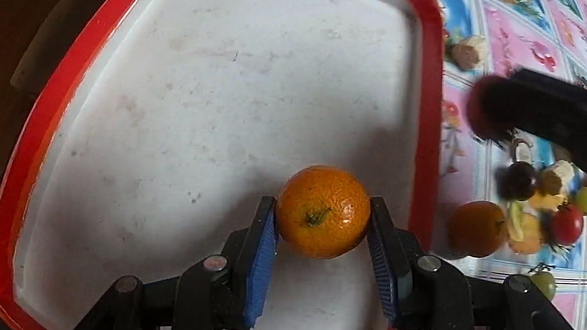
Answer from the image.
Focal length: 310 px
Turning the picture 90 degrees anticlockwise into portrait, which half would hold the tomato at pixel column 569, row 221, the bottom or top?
top
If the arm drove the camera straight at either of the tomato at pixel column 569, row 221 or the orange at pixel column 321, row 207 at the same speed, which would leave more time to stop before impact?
the tomato
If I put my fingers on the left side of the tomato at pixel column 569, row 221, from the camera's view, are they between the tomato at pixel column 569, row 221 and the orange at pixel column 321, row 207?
yes
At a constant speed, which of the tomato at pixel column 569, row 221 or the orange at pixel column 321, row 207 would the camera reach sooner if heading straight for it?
the orange
